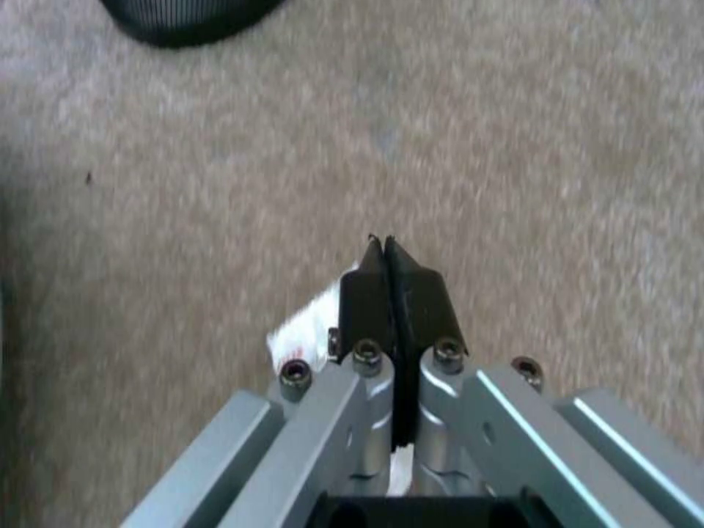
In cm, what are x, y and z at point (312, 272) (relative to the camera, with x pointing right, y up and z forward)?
(-2.1, -0.3, 17.6)

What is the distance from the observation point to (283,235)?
0.185 metres

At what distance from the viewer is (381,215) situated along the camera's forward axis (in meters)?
0.187

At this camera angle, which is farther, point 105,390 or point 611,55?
point 611,55

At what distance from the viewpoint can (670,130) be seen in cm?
19.6

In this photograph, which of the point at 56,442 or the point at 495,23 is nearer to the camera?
the point at 56,442

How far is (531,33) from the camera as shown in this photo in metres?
0.235

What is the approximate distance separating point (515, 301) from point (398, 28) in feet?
0.541

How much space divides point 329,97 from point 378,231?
0.270ft

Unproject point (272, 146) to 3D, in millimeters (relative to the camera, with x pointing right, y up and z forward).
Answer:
(-49, 52, 211)

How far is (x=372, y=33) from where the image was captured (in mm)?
246

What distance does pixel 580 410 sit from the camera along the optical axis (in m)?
0.072

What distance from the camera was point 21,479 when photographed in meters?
0.145

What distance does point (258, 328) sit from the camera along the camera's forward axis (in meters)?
0.166

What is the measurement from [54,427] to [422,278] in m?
0.165

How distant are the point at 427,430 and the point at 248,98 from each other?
0.641ft

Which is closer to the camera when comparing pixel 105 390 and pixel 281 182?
pixel 105 390

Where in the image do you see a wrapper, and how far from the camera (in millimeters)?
[305,333], 154 millimeters
